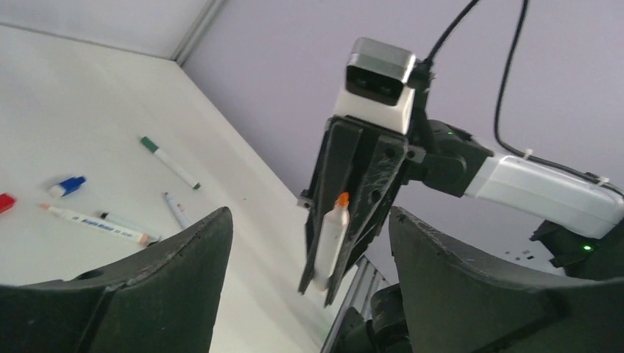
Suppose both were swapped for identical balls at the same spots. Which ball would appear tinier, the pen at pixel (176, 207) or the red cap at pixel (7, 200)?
the pen
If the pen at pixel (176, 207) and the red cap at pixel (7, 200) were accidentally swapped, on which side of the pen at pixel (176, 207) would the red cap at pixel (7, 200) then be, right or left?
right
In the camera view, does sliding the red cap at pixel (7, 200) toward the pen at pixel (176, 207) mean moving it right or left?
right
